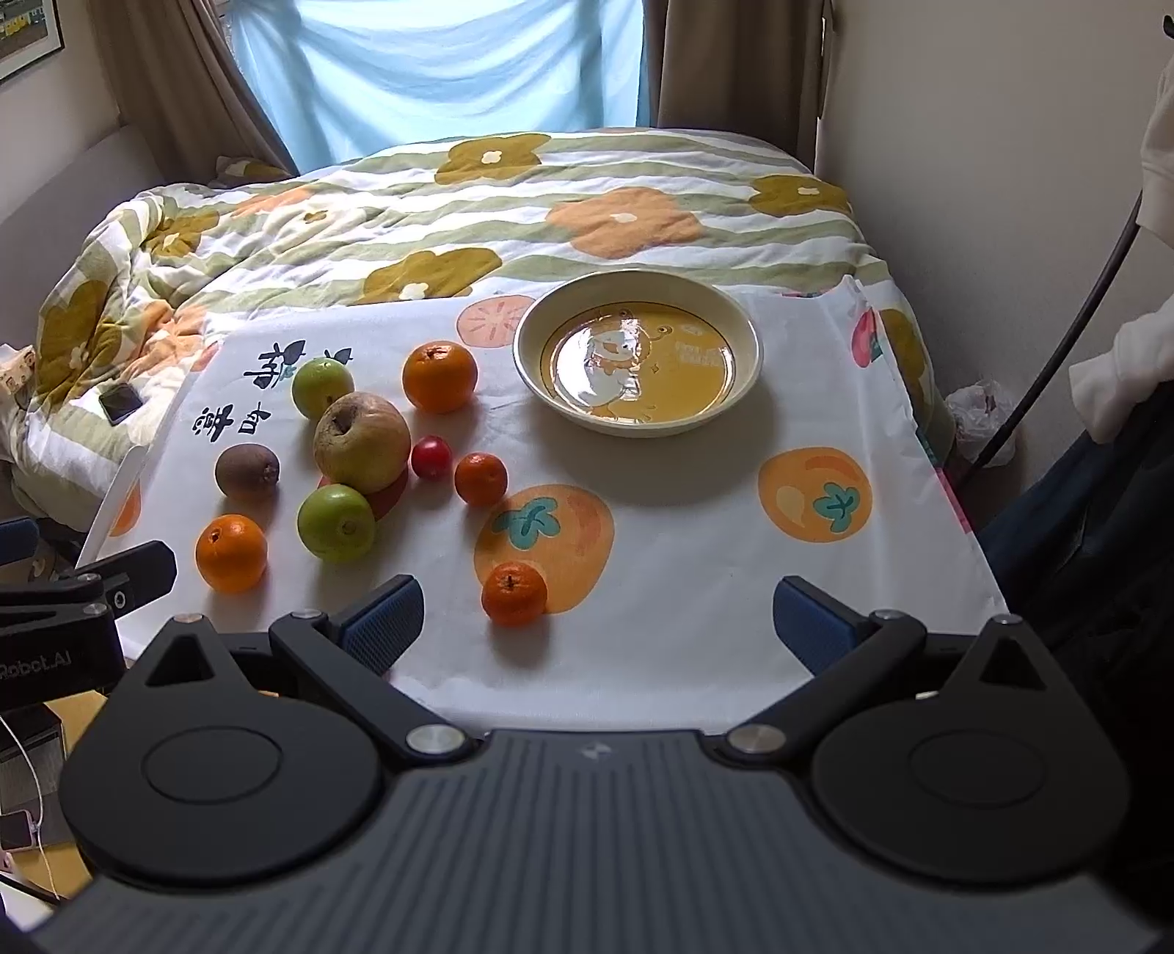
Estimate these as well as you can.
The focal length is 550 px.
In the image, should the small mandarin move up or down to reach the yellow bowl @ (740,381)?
Up

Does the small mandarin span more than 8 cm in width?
No

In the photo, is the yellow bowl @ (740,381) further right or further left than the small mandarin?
Right

